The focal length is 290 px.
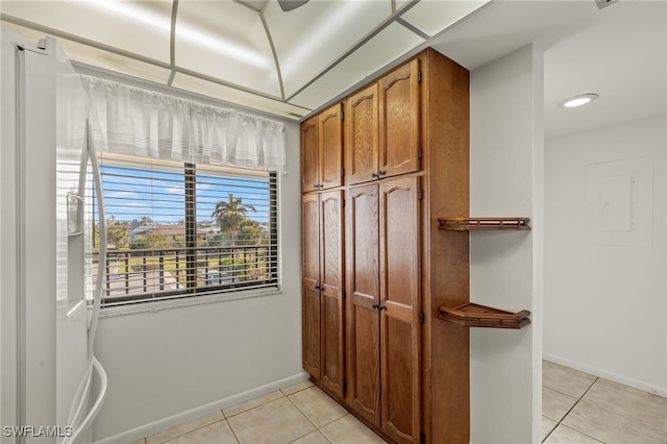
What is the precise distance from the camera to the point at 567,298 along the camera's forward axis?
2.96 metres

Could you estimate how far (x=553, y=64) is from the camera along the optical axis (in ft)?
5.69

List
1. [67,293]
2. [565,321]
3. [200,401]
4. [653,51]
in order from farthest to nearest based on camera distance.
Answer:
[565,321] → [200,401] → [653,51] → [67,293]

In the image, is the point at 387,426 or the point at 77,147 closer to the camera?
the point at 77,147

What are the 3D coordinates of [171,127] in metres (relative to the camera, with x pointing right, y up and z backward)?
(-1.16, 0.67, -2.07)

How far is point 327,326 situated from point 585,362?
2.61 m

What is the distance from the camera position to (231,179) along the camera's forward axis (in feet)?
7.93

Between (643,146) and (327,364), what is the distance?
329cm

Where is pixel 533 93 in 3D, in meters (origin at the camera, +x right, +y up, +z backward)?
(1.08, 0.69, -1.56)

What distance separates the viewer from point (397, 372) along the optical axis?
1.79 metres

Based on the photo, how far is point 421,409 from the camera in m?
1.65

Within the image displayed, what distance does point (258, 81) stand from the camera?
203 centimetres

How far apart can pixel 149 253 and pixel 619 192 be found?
3972 mm

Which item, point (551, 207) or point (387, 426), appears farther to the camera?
point (551, 207)

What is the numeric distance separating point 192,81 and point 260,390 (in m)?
2.46

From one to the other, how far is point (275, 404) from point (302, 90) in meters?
2.46

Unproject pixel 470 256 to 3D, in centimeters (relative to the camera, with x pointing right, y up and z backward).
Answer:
(87, -22, -184)

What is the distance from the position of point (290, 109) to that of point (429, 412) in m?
2.35

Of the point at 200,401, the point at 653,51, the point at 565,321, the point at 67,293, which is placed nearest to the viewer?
the point at 67,293

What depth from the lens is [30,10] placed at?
137 cm

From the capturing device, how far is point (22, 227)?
735 mm

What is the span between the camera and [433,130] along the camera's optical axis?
162cm

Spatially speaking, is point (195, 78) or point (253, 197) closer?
point (195, 78)
